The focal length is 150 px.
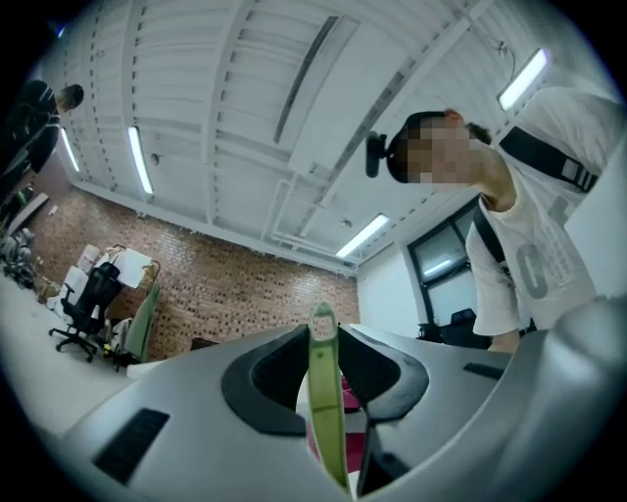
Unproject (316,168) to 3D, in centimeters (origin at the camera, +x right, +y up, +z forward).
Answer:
(-1.7, 114.1, 187.0)

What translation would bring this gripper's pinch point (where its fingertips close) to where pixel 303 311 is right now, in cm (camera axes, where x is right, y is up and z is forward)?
(-27.7, -103.0, 242.4)

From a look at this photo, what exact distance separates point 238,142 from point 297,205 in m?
1.281

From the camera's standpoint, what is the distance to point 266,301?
2.333 metres

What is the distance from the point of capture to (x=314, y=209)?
2321mm

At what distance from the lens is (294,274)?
2839 millimetres

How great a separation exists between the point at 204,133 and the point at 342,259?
129.48 inches

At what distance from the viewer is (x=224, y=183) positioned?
6.703ft

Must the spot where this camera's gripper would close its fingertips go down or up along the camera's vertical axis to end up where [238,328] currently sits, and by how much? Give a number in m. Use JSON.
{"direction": "down", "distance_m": 1.120}

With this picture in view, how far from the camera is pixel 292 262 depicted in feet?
9.699

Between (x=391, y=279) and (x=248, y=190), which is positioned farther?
(x=391, y=279)

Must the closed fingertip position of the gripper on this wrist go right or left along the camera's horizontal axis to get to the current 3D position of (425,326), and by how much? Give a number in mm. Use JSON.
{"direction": "right", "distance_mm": 1006}

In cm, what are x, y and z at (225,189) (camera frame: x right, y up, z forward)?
(-154.4, 102.8, 213.1)

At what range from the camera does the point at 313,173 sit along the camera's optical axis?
1929 millimetres

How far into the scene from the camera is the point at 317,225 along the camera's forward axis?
2.738 metres

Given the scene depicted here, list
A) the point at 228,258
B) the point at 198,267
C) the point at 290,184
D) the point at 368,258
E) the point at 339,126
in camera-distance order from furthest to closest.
the point at 368,258 > the point at 228,258 > the point at 198,267 > the point at 290,184 > the point at 339,126

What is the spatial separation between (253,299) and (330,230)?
6.147 ft

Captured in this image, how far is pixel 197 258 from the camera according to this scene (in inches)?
82.81

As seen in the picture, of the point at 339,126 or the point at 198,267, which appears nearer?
the point at 339,126

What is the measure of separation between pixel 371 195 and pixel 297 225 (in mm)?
1421

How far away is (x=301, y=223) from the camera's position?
2714 millimetres

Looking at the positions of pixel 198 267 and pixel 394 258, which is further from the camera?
pixel 394 258

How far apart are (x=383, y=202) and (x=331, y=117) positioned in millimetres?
1567

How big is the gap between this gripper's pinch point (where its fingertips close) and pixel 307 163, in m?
1.730

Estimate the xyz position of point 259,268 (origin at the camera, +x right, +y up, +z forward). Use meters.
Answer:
(-1.073, -0.311, 2.566)

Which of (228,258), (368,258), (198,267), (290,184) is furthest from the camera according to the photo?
(368,258)

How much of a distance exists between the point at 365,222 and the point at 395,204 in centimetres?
60.7
